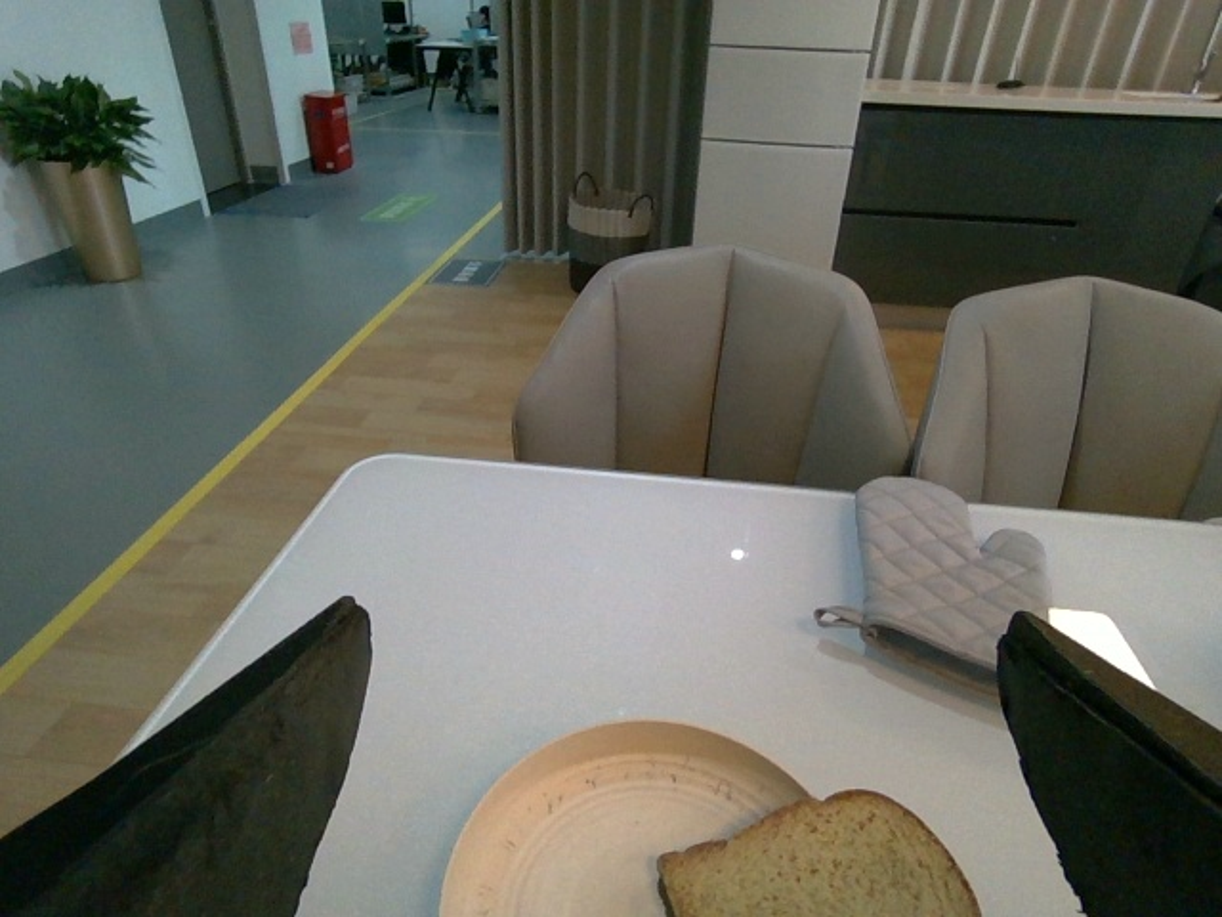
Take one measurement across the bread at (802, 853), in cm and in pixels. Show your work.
Physical size ≈ 14.2 cm
Opposite edges: (669, 853), (948, 853)
Apparent size = 948 − 669 = 279 px
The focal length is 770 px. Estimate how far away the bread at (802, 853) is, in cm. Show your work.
Distance from the camera = focal length × physical size / apparent size = 770 × 14.2 / 279 = 39.2 cm
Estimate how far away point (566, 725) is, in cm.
52.4
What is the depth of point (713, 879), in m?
0.395
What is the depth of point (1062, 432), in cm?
89.3
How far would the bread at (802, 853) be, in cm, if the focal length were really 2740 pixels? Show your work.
Distance from the camera = focal length × physical size / apparent size = 2740 × 14.2 / 279 = 139.5 cm
